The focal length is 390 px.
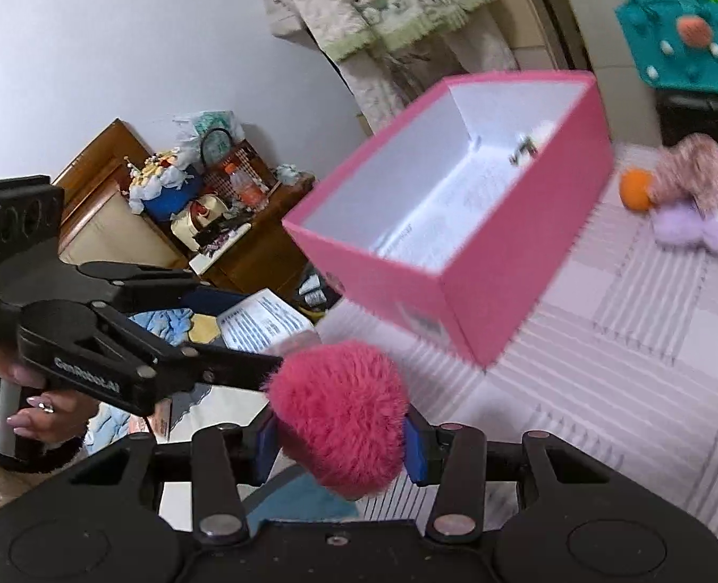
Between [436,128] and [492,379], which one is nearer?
[492,379]

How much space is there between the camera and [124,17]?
964 mm

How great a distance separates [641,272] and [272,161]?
4.681 feet

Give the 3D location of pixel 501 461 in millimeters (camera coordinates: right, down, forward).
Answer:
(33, 39, 82)

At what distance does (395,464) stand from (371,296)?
0.230m

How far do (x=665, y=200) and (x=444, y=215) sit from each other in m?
0.246

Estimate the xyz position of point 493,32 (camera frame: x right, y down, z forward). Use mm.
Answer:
(434, -830, 1014)

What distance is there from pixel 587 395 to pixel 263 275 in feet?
3.515

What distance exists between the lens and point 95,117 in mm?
1059

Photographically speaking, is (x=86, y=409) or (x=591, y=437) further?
(x=591, y=437)

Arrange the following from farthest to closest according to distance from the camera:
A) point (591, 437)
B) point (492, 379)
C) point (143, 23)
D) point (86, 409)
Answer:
point (143, 23)
point (492, 379)
point (591, 437)
point (86, 409)

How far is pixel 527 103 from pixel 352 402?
0.405m

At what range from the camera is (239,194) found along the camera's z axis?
3.763 ft

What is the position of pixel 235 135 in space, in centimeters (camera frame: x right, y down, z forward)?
(-42.2, -55.2, 126.8)

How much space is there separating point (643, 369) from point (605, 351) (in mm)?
34

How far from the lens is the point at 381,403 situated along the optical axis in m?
0.122

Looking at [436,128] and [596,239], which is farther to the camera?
[436,128]

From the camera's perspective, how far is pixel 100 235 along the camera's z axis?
3.600 ft

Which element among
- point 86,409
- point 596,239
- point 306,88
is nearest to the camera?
point 86,409

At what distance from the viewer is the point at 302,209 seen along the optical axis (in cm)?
37.9

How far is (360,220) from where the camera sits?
1.397 feet

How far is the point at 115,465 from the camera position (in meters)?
0.071

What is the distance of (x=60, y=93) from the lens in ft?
3.120
